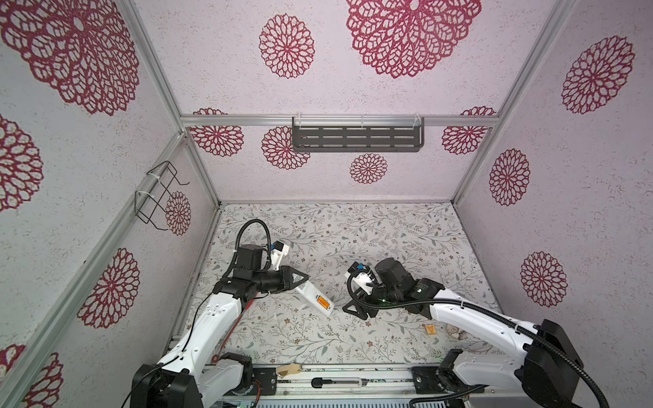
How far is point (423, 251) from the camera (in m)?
1.061
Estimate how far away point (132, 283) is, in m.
0.739
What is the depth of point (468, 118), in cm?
95.6
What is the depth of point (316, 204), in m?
1.237
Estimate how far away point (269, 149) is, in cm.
106.3
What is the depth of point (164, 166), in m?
0.830
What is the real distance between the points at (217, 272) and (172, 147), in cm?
49.1
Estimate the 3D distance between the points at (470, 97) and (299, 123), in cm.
61.9
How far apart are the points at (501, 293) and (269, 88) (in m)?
1.147
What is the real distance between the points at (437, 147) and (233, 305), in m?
0.984
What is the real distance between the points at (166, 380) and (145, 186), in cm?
57.9
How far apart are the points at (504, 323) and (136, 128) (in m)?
1.047
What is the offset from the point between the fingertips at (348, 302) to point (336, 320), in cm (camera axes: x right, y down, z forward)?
-3.1, 9.1, 9.6
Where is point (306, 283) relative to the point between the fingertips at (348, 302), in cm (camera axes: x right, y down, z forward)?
-12.8, -6.2, -1.3
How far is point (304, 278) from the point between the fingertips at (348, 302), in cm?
15.4
